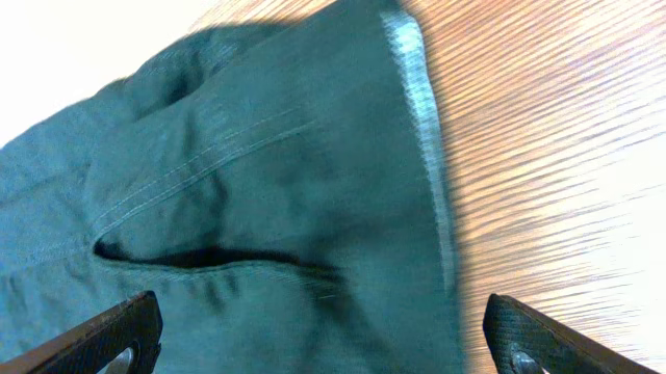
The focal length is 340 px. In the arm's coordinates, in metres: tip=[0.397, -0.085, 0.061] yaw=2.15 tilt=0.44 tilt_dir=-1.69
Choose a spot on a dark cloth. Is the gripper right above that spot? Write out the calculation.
Dark cloth: at (230, 187)
Going straight down, the gripper lands at: (379, 241)
Offset right in the image ≈ -0.082 m
Offset up in the image ≈ 0.020 m
Image right, in the arm's axes = (cos(yaw), sin(yaw)) = (cos(2.15), sin(2.15)) = (-0.547, 0.837)
Image up, in the arm's axes = (-sin(yaw), cos(yaw)) = (-0.837, -0.547)
Move = offset right × image right + offset up × image up = -0.082 × (-0.547, 0.837) + 0.020 × (-0.837, -0.547) = (0.028, -0.080) m
New position = tip + move = (0.397, -0.085) + (0.028, -0.080) = (0.425, -0.165) m
Length of the move = √(0.028² + (-0.080)²) = 0.085 m
Lined up (within 0.02 m)? 0.085 ≥ 0.02, so no
